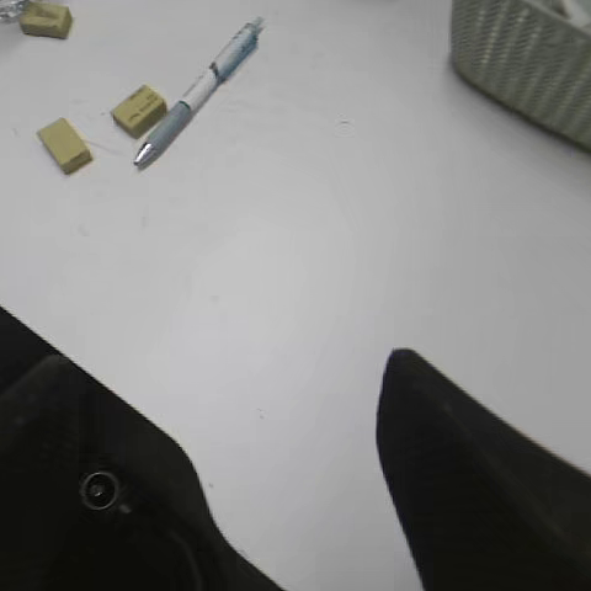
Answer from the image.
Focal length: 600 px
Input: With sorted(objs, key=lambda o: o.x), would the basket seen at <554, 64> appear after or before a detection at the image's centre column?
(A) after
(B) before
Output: (A) after
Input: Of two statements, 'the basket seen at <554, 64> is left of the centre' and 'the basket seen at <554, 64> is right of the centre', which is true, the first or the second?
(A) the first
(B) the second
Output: (B) the second
